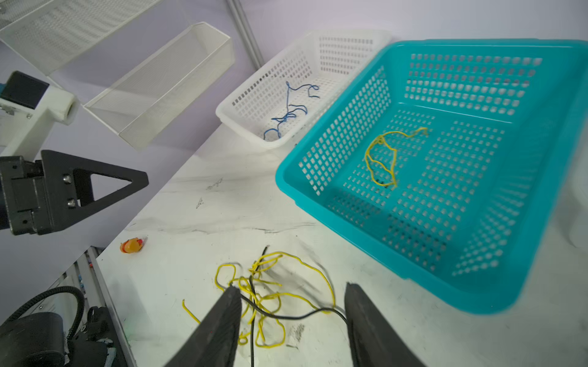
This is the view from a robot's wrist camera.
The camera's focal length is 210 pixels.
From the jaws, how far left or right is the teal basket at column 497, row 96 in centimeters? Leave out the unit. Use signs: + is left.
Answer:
-32.7
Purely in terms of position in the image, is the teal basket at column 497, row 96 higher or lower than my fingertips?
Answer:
higher
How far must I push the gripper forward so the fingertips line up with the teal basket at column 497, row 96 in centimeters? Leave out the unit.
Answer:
27.7
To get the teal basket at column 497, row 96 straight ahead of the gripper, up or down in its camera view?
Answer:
up
